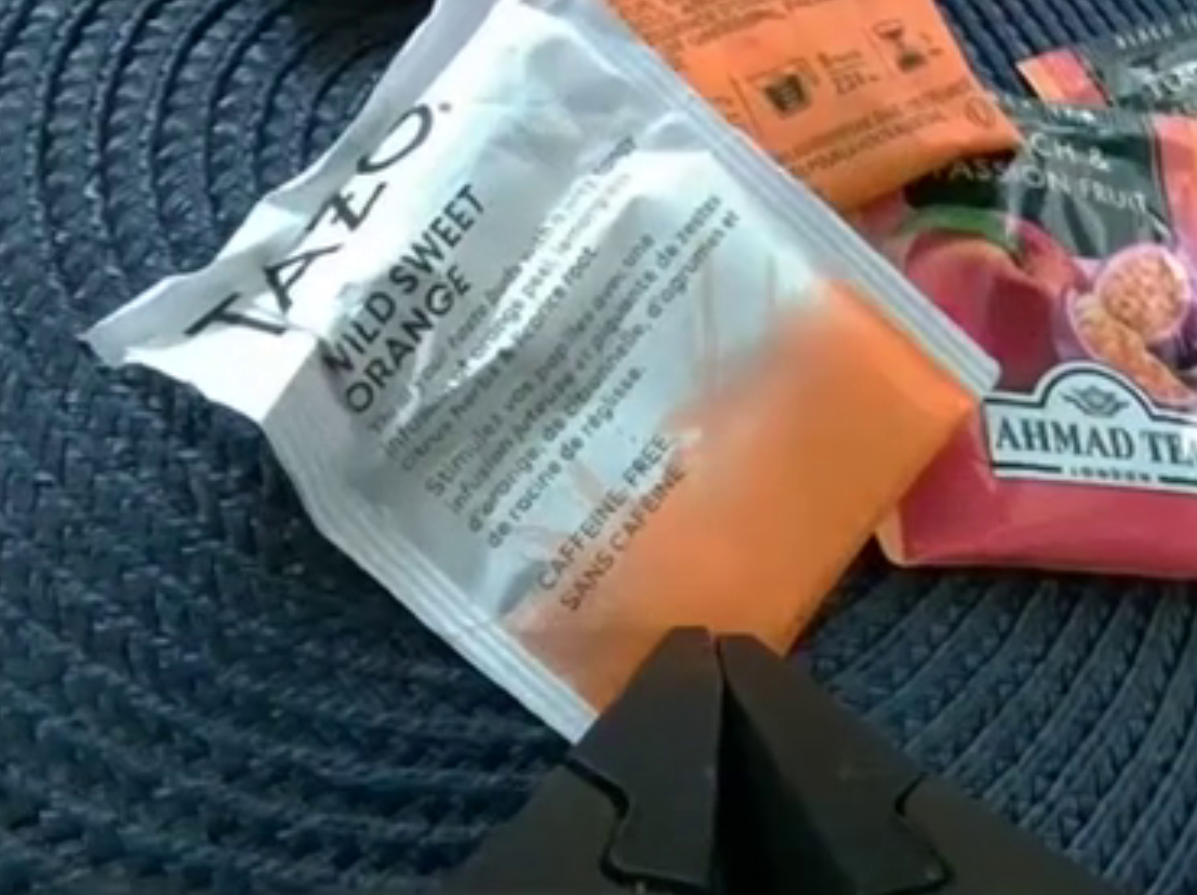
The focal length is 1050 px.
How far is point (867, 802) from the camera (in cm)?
7.0
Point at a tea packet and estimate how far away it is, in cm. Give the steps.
Location: (598, 384)
Opposite edges: (328, 156), (815, 604)
Apparent size = √((815 - 328)² + (604 - 156)²) = 662 px
Physical size ≈ 7.2 cm
Distance = focal length × physical size / apparent size = 1050 × 7.2 / 662 = 11.4 cm
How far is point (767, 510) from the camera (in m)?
0.11
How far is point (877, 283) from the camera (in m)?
0.12
